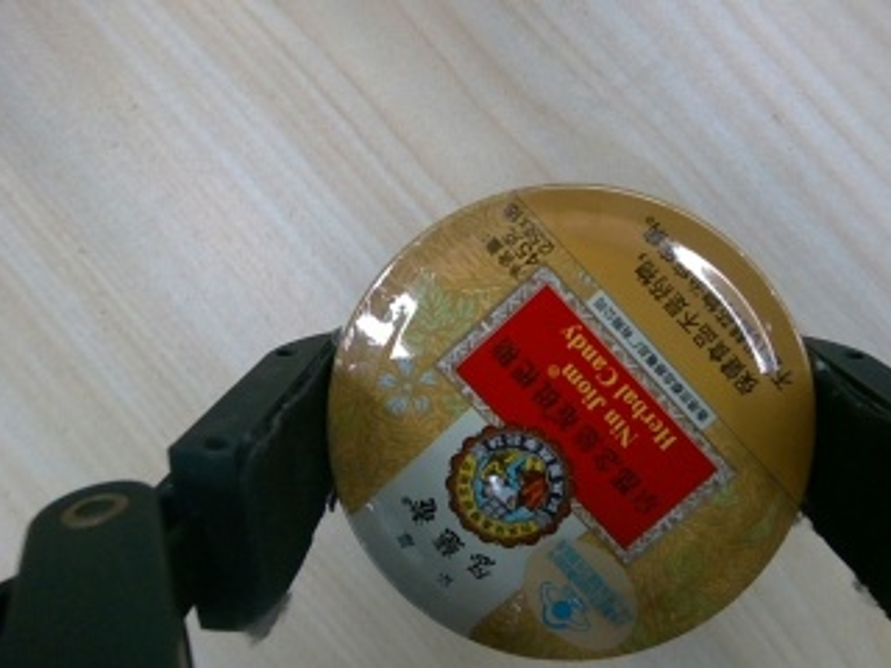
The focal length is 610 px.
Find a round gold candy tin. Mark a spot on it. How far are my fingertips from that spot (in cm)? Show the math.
Where the fingertips would meet: at (556, 369), depth ≈ 11.2 cm
Round gold candy tin: at (572, 385), depth ≈ 7.3 cm
Forward = object depth - fingertip depth = 7.3 - 11.2 = -3.9 cm
Right of the fingertips ≈ -0.1 cm
Down from the fingertips ≈ 0.0 cm
Straight-line distance = sqrt(forward^2 + right^2 + down^2) = sqrt((-3.9)^2 + (-0.1)^2 + 0.0^2) = 3.9 cm
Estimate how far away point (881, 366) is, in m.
0.084
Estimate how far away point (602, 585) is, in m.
0.075
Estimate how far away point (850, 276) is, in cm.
13.9
